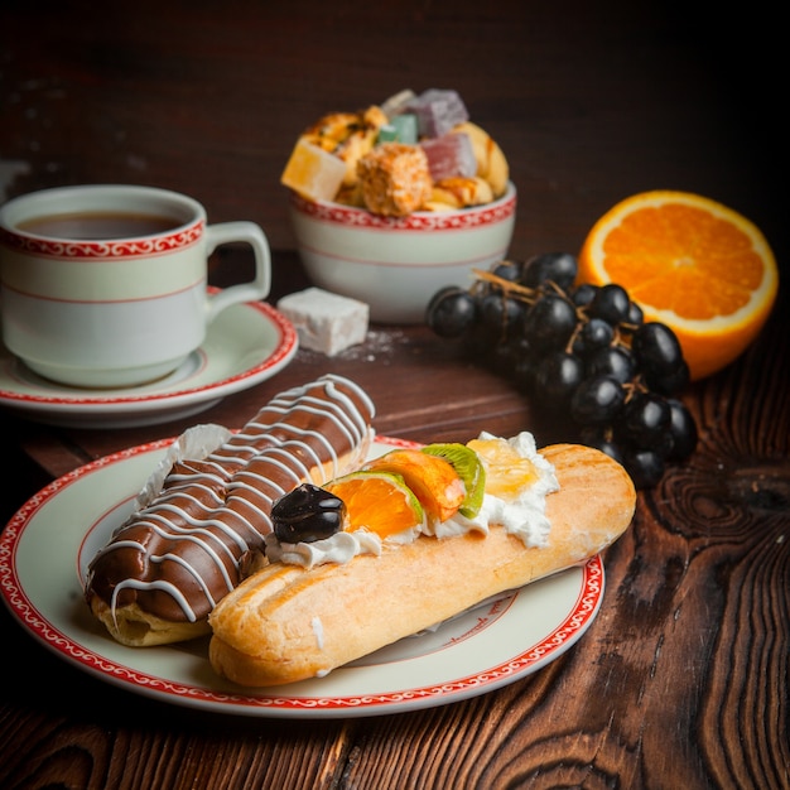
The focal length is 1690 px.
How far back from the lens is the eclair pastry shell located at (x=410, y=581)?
That's 19.6 inches.
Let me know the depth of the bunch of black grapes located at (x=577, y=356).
26.4 inches or so.
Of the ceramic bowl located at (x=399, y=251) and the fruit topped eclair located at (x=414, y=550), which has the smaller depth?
The fruit topped eclair is in front.
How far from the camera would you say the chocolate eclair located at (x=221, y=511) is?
Approximately 20.3 inches.
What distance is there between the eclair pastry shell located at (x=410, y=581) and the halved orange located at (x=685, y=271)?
Somewhere around 11.1 inches.
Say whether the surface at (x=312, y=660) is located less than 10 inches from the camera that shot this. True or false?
False.
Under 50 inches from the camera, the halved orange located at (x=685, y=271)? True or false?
True.
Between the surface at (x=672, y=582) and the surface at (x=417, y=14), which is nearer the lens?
The surface at (x=672, y=582), by the look of it.
